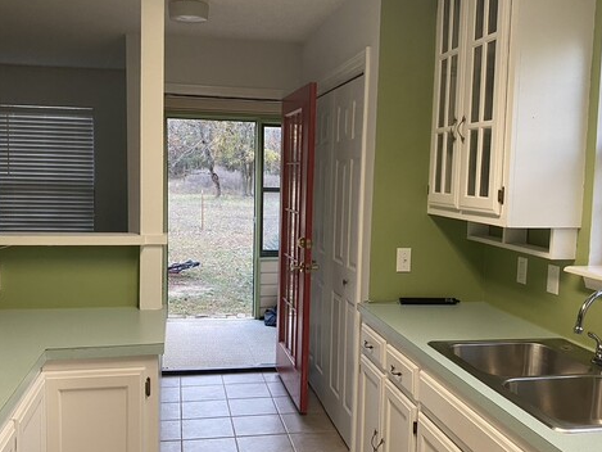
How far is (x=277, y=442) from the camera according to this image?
3461 millimetres

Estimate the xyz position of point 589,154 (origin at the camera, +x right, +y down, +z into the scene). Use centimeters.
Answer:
(104, -26, 227)

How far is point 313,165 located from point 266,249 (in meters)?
2.77

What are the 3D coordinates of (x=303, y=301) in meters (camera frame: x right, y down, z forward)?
(0.01, 0.46, 3.82)

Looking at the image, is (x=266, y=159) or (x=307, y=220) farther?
(x=266, y=159)

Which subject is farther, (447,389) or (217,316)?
(217,316)

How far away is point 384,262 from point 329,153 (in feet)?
3.56

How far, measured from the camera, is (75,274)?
2652mm

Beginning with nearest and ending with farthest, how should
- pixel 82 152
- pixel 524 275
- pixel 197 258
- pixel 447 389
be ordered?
pixel 447 389
pixel 524 275
pixel 82 152
pixel 197 258

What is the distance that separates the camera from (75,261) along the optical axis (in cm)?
265

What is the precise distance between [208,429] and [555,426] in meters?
2.49

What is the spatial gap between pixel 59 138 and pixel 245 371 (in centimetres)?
279

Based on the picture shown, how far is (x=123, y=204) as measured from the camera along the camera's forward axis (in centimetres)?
580

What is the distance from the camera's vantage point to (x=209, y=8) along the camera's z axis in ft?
11.6

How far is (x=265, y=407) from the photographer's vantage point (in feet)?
13.0

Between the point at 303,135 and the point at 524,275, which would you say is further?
the point at 303,135

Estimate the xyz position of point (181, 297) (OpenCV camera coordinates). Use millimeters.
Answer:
(-1312, 783, 6841)

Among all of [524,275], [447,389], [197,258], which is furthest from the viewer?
[197,258]

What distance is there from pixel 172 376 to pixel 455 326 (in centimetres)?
266

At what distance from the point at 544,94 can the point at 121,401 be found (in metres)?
1.82

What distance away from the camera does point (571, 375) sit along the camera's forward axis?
6.42 ft

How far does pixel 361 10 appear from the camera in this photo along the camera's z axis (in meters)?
3.09

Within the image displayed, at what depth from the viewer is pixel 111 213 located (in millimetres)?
5781
